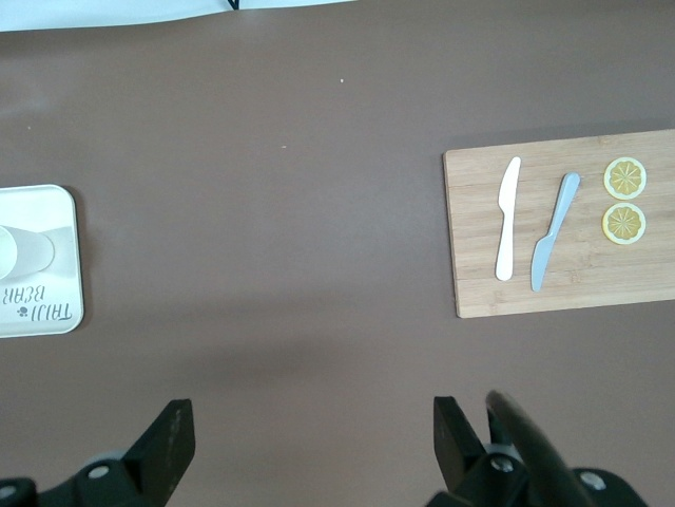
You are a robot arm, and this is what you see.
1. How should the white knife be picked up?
Grip it by the handle and keep the blade pointed away from people.
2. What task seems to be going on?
Arranging kitchen items on a table
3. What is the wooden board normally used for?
It is normally used as a surface for cutting food.
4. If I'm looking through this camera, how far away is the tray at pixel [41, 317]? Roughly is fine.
606 mm
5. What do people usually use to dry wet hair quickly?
A hair dryer
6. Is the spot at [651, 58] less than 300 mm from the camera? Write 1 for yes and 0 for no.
0
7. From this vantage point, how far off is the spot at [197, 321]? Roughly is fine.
602 mm
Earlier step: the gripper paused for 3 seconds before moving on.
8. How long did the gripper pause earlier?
It paused for 3 seconds.
